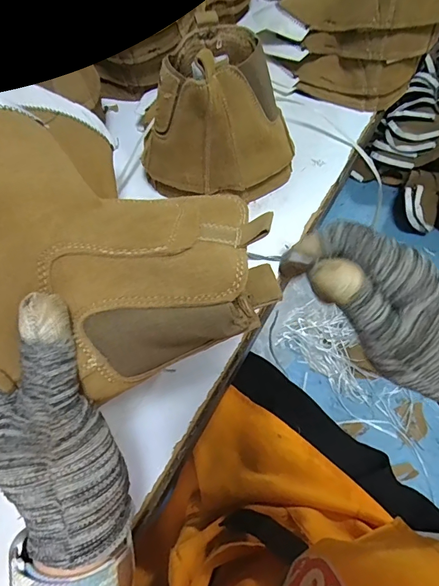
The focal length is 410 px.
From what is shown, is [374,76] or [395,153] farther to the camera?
[395,153]

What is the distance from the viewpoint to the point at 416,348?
22.8 cm

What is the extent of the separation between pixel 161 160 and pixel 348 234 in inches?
11.00

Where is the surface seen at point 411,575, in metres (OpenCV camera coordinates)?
(0.110, 0.162, 0.233)

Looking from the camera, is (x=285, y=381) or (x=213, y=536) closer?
(x=213, y=536)

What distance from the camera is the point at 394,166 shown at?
1.516 m

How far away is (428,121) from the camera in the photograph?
4.735 ft

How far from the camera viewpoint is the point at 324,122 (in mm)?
552

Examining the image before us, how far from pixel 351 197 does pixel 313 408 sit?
1.154m

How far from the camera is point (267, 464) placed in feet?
1.690

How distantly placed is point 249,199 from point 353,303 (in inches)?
11.05

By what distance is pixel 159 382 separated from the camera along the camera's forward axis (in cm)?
37.8

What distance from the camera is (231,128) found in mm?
408

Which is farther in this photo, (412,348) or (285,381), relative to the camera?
(285,381)

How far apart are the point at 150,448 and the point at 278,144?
1.091ft

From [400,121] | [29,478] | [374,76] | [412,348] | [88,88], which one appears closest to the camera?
[29,478]

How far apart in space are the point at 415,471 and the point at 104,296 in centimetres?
113.6

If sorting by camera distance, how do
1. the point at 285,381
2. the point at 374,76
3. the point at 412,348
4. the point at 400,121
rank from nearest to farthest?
the point at 412,348 < the point at 374,76 < the point at 285,381 < the point at 400,121

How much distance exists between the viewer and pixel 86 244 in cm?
20.2

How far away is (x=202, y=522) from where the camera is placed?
22.26 inches

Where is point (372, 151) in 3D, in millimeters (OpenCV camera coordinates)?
(570, -529, 1522)

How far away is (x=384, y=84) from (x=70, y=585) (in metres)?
0.618

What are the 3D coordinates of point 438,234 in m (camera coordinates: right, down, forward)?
(0.785, -0.211, 1.463)
